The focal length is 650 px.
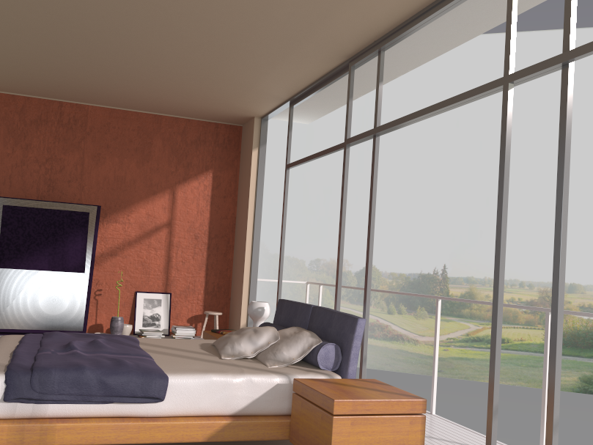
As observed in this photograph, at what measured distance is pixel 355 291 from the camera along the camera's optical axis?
25039 millimetres

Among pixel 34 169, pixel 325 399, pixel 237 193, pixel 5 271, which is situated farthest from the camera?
pixel 237 193

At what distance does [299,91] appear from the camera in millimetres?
7062

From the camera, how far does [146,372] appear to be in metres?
3.78

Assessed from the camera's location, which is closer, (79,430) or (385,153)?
(79,430)

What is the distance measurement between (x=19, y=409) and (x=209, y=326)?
513cm

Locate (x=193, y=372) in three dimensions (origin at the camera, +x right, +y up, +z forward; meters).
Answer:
(-0.63, -0.91, 3.95)

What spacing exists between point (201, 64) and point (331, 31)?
64.1 inches

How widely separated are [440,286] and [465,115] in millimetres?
6385

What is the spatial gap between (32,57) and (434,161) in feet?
64.5

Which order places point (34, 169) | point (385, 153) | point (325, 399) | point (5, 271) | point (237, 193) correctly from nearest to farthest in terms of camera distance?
point (325, 399) → point (5, 271) → point (34, 169) → point (237, 193) → point (385, 153)

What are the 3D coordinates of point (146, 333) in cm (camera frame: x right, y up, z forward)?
(-182, -136, 787)

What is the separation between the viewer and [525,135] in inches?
925

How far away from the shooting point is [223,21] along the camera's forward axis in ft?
17.0

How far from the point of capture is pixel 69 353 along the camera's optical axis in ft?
13.4

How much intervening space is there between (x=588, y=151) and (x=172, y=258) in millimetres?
18723

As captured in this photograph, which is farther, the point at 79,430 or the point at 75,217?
the point at 75,217

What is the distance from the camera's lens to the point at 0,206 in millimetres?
7454

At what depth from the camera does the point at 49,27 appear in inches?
219

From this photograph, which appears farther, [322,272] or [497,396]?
[322,272]

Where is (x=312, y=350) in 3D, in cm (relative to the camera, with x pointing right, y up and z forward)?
(11, -88, 446)

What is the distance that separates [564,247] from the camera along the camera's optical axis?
130 inches

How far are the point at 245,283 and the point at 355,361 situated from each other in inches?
159
